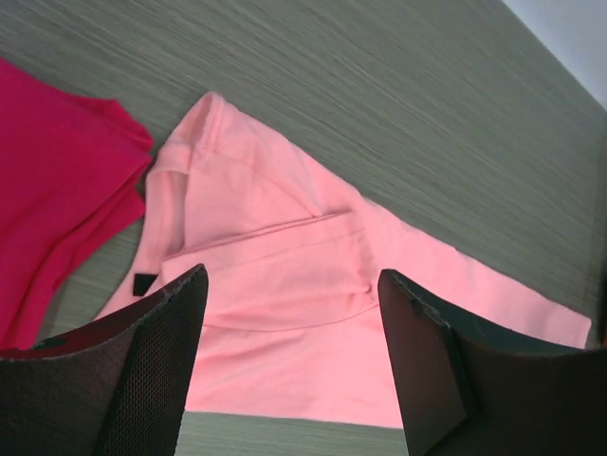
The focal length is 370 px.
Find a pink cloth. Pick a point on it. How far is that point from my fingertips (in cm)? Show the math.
Where the fingertips would meet: pixel (295, 275), depth: about 14.9 cm
Pink cloth: pixel (294, 247), depth: about 31.4 cm
Forward = object depth - fingertip depth = 31.4 - 14.9 = 16.5 cm
Right of the fingertips: about -0.5 cm
Down from the fingertips: about -0.4 cm
Distance = sqrt(forward^2 + right^2 + down^2) = sqrt(16.5^2 + (-0.5)^2 + (-0.4)^2) = 16.5 cm
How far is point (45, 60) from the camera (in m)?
0.241
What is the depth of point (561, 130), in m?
0.529
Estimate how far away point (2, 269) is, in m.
0.203
